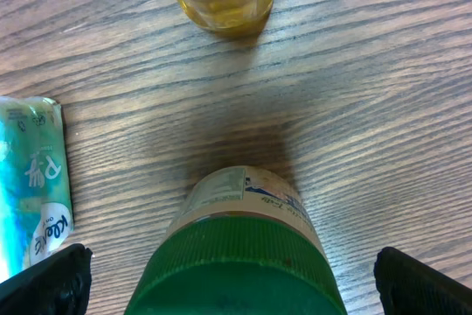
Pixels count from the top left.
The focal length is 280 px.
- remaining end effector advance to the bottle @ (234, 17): 0.058 m
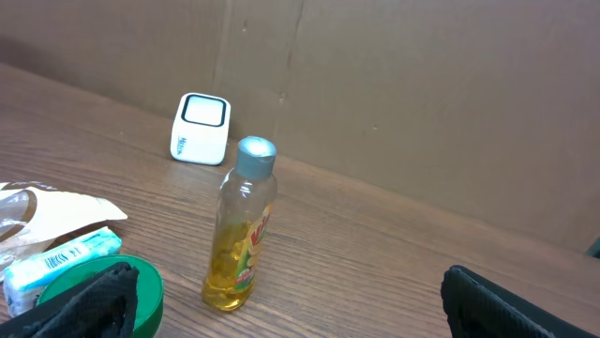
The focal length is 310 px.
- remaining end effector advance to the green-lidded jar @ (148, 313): 0.055 m
